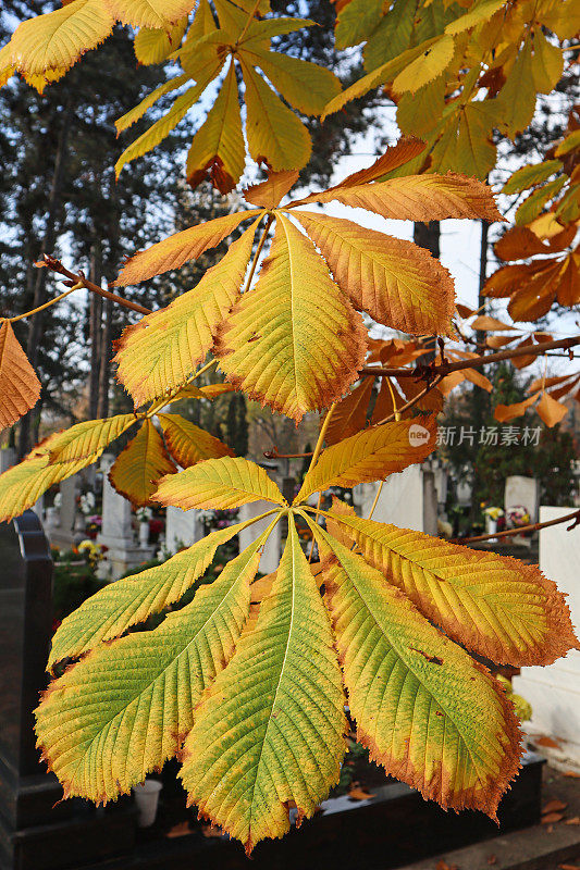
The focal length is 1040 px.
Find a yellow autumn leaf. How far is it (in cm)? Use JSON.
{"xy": [271, 716], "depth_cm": 55.9}
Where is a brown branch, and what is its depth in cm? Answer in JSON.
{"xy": [89, 284], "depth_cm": 79.1}
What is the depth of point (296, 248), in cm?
64.0
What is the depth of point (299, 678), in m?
0.57
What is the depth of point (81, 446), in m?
0.87
